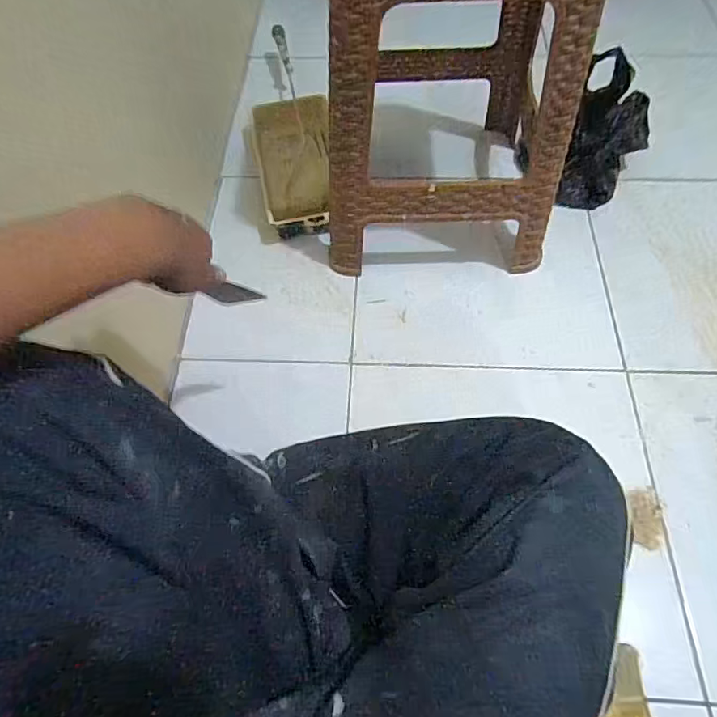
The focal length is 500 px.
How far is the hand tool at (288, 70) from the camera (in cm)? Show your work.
Edge pixels: (276, 24), (304, 140)
Actual span parallel to the image plane ≈ 23.9 cm
Span in pixels = √((304 − 276)² + (140 − 24)²) = 119 px
Depth = focal length × actual span ÷ span in pixels = 500 × 23.9 ÷ 119 = 100.4 cm
